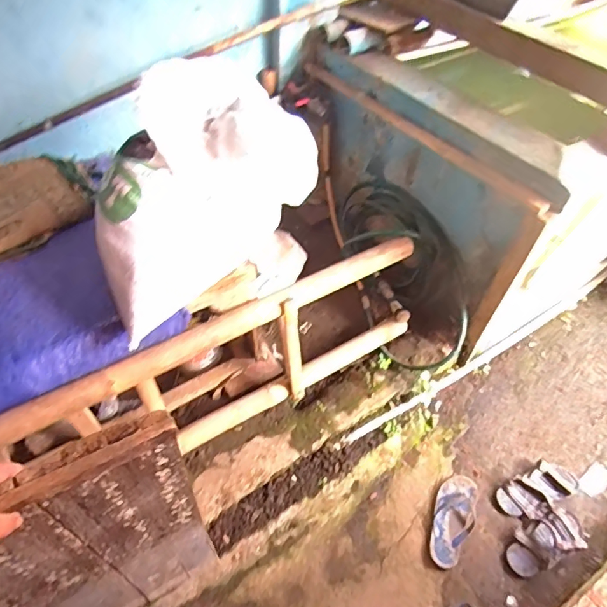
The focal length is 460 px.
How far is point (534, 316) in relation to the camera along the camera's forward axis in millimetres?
1878

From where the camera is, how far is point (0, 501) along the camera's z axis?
0.441 m

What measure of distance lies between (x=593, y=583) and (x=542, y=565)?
157mm

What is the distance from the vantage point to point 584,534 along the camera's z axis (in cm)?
140.6

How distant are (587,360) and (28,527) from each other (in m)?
1.909

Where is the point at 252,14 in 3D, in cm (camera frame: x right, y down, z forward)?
(-17.1, -95.0, 153.2)

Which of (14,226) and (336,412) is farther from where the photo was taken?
(336,412)

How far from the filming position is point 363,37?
5.023 ft

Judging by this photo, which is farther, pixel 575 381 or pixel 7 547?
pixel 575 381

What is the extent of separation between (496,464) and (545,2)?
69.45 inches

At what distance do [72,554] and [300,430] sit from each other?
2.754 feet

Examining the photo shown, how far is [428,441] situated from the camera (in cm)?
156.2

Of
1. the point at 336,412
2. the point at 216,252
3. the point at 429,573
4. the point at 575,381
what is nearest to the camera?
the point at 216,252

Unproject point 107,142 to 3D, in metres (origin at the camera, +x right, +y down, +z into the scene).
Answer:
(-0.634, -0.521, 1.462)

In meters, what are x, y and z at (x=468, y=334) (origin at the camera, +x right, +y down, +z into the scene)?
(0.539, 0.103, 1.534)

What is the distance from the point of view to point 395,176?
163.9 centimetres

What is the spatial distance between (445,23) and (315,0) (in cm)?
43.5

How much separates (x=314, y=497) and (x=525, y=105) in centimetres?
163.3

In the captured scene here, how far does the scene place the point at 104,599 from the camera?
86.0cm

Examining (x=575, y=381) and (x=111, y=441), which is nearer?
(x=111, y=441)

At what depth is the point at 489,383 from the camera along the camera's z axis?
67.50 inches

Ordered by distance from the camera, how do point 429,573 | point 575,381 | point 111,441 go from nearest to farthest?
point 111,441 < point 429,573 < point 575,381

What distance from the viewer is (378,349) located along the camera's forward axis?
1.598 m
